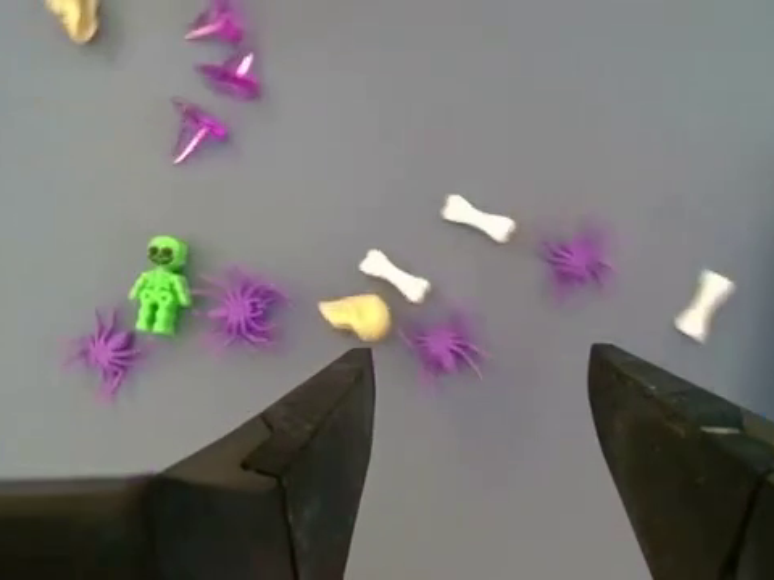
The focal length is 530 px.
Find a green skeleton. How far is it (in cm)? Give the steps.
Position in the image: (158, 289)
Endpoints: (160, 236), (160, 334)
Span in pixels = 334 − 236 = 98 px
True span ≈ 3.4 cm
Distance = focal length × true span ÷ span in pixels = 530 × 3.4 ÷ 98 = 18.4 cm
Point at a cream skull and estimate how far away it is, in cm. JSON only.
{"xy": [353, 316], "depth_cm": 18.1}
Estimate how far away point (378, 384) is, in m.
0.189
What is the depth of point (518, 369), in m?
0.189
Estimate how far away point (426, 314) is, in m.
0.191
